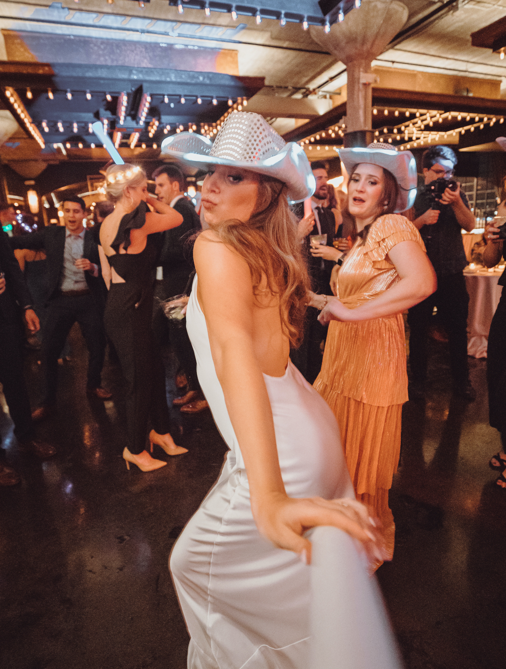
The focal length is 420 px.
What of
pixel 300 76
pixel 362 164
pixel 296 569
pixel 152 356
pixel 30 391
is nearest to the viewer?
pixel 296 569

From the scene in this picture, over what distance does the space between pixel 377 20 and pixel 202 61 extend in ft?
11.1

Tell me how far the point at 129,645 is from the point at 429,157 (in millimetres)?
3871

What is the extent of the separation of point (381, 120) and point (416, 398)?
30.7 ft

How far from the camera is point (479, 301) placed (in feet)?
15.9

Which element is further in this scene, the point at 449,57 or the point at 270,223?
the point at 449,57

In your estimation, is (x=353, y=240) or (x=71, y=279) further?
(x=71, y=279)

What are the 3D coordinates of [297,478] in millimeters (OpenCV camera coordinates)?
(93, 302, 875)

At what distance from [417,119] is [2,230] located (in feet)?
35.5

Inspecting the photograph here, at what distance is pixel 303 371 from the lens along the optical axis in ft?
12.5

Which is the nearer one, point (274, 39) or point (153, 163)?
point (274, 39)

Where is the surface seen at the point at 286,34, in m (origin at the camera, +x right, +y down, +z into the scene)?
(0.57, -5.09, 7.09)

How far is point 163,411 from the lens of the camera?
287 centimetres

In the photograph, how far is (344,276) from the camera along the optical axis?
1726 millimetres

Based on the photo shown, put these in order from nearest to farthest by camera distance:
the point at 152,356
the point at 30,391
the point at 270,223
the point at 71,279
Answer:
the point at 270,223
the point at 152,356
the point at 71,279
the point at 30,391

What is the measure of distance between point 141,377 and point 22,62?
544 cm

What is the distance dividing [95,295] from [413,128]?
10.7m

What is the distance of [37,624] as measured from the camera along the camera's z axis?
1.62 meters

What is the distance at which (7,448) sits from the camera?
3.13 metres

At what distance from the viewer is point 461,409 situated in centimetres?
347

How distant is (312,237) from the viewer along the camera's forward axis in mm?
3088

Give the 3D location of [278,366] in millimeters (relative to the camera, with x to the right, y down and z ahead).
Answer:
(57, 72, 933)

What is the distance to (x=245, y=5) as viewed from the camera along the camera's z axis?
4.44 meters
